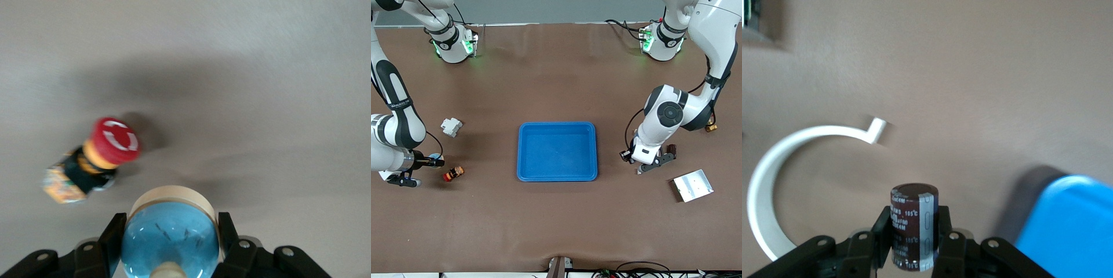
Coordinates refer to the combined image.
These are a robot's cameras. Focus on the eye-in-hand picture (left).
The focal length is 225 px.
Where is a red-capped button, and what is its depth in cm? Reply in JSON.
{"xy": [96, 158], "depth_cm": 16.2}
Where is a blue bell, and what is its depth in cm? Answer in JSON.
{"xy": [169, 237], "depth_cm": 11.4}
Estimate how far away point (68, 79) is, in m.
0.177
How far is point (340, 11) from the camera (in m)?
0.141
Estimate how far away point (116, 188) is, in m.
0.206
